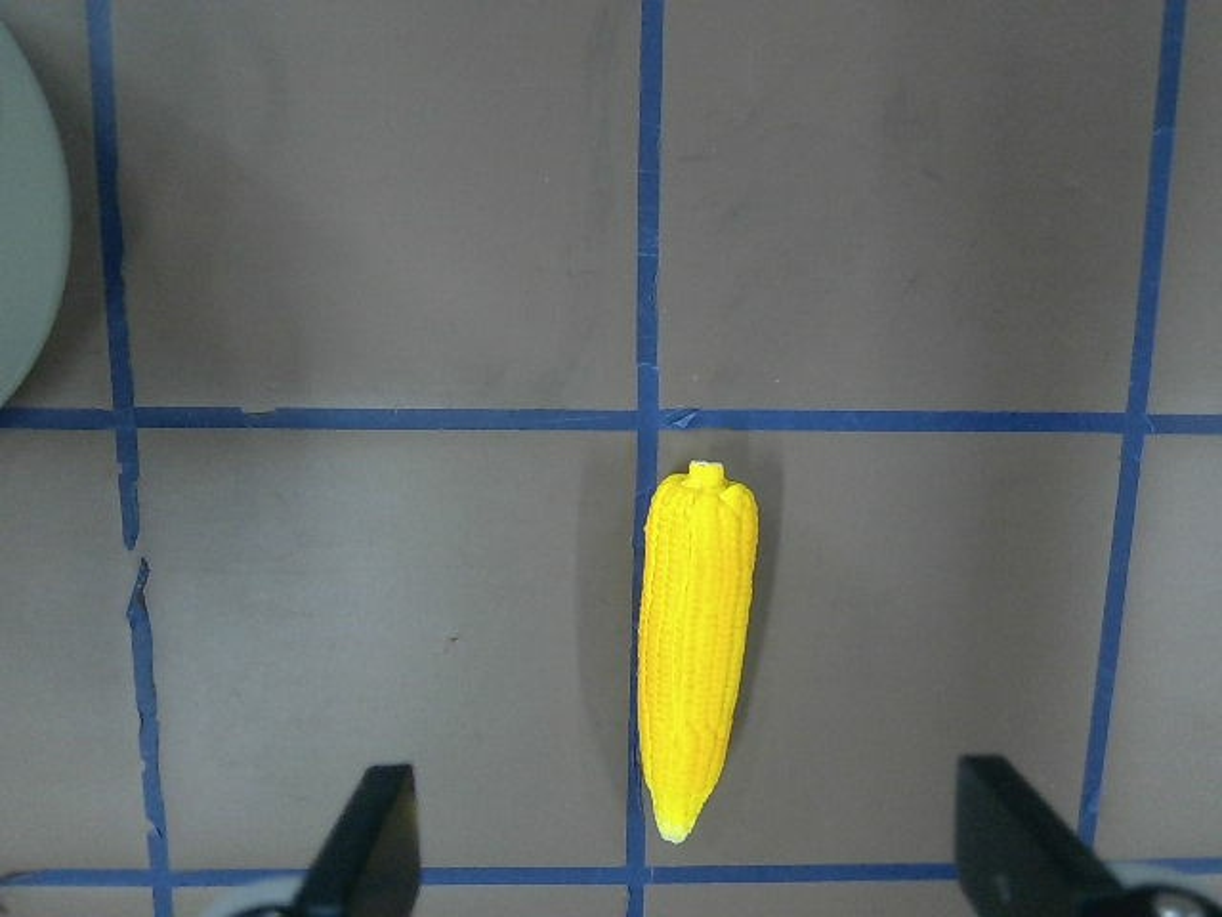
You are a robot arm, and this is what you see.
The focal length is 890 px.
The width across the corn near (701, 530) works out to 46 millimetres.
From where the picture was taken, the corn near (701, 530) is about 382 millimetres away.
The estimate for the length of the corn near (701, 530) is 184 millimetres.
